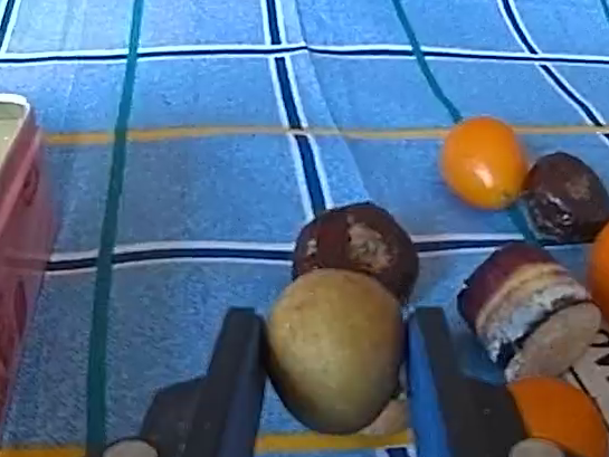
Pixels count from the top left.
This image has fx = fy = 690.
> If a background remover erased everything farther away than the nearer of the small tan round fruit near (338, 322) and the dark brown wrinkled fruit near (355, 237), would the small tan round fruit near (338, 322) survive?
Yes.
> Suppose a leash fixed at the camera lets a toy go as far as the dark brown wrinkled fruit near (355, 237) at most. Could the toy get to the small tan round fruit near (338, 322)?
Yes.
